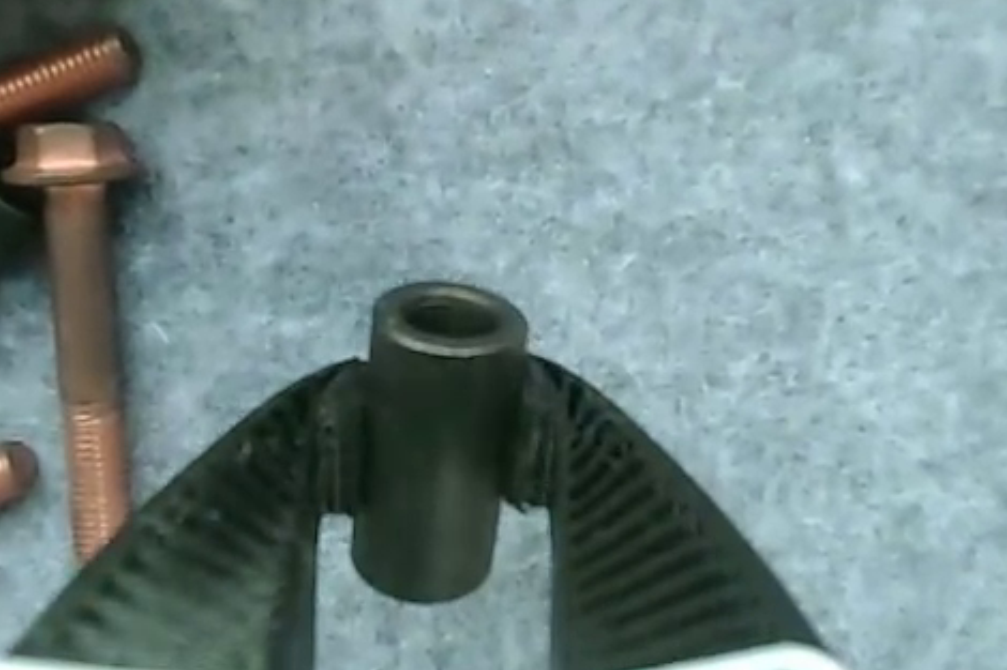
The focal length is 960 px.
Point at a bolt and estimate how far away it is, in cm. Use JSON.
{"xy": [73, 159], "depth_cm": 14.9}
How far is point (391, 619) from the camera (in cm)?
16.1
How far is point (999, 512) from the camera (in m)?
0.149
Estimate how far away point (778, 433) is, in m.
0.152
